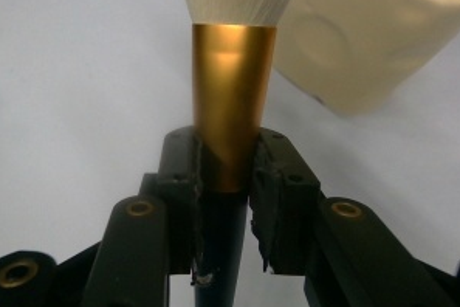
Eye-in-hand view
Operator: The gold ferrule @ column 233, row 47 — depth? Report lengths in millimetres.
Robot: roughly 72 mm
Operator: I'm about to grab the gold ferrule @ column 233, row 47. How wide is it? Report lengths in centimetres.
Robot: roughly 1.6 cm
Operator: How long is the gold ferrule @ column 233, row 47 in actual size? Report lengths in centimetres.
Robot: roughly 3.9 cm
